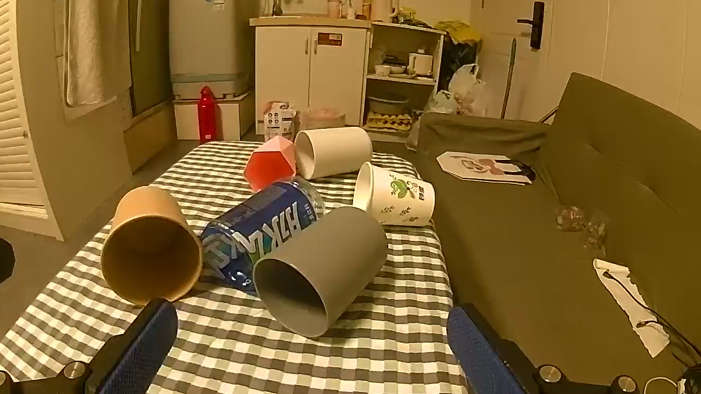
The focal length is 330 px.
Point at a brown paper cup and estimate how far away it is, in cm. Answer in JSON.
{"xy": [151, 254], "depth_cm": 30.6}
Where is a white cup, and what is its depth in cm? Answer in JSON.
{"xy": [393, 198], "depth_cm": 34.1}
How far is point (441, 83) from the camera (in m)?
1.988
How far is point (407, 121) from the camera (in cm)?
211.0
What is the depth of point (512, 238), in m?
0.707
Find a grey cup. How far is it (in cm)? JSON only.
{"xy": [327, 281], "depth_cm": 21.2}
